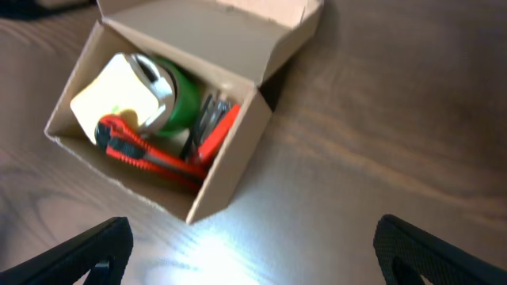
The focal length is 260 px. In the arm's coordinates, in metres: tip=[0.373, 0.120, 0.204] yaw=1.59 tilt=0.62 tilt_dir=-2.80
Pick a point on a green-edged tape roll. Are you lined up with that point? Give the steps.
Green-edged tape roll: at (187, 106)
Spot straight below the gripper: (291, 199)
Error right in the picture ≈ -0.116 m
Error up in the picture ≈ 0.106 m
Picture right, in the arm's axes = (cos(yaw), sin(yaw)) = (cos(1.59), sin(1.59)) = (-0.019, 1.000)
Picture up, in the arm's axes = (-sin(yaw), cos(yaw)) = (-1.000, -0.019)
Move = error right · picture right + error up · picture up = -0.116 · (-0.019, 1.000) + 0.106 · (-1.000, -0.019) = (-0.104, -0.118) m
Target = tip + move = (0.373, 0.120) + (-0.104, -0.118) = (0.269, 0.002) m
Length of the move = √((-0.104)² + (-0.118)²) = 0.157 m
Lined up (within 0.02 m)? 0.157 ≥ 0.02, so no
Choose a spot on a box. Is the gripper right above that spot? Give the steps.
Box: at (231, 43)
Spot straight below the gripper: (291, 199)
Error right in the picture ≈ -0.051 m
Error up in the picture ≈ 0.156 m
Picture right, in the arm's axes = (cos(yaw), sin(yaw)) = (cos(1.59), sin(1.59)) = (-0.019, 1.000)
Picture up, in the arm's axes = (-sin(yaw), cos(yaw)) = (-1.000, -0.019)
Move = error right · picture right + error up · picture up = -0.051 · (-0.019, 1.000) + 0.156 · (-1.000, -0.019) = (-0.155, -0.054) m
Target = tip + move = (0.373, 0.120) + (-0.155, -0.054) = (0.218, 0.066) m
Length of the move = √((-0.155)² + (-0.054)²) = 0.164 m
Lined up (within 0.02 m)? 0.164 ≥ 0.02, so no
